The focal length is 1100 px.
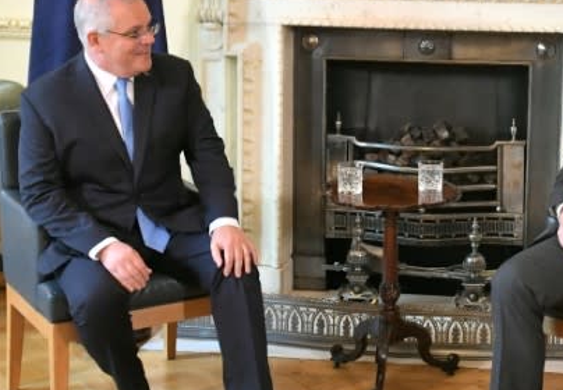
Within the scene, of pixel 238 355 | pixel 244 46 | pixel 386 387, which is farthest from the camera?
pixel 244 46

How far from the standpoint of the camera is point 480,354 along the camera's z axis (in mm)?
3489

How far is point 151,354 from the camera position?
11.9 ft

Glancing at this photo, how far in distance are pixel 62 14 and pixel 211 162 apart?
1.01 meters

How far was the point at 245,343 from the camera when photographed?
278cm

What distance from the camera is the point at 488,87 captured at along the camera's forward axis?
4069 mm

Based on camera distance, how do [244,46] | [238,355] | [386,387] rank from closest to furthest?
1. [238,355]
2. [386,387]
3. [244,46]

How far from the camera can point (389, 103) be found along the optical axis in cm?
415

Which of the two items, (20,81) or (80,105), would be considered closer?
(80,105)

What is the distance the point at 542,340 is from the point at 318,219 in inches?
59.6

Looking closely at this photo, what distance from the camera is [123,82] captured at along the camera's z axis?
2938mm

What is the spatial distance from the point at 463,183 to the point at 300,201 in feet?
2.01

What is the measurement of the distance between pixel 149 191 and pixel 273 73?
3.62ft

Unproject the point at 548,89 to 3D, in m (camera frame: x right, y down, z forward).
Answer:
(0.95, -0.38, 3.87)

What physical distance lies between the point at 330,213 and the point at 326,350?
0.72m

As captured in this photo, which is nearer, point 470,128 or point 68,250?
point 68,250

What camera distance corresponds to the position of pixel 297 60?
4003mm

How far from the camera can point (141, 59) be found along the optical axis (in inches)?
113

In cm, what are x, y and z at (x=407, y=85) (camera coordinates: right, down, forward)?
(48, -41, 414)

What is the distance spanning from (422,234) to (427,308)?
487 millimetres

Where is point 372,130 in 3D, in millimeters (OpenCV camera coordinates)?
(347, -247, 4169)

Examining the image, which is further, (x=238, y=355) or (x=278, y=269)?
(x=278, y=269)

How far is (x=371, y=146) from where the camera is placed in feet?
13.3
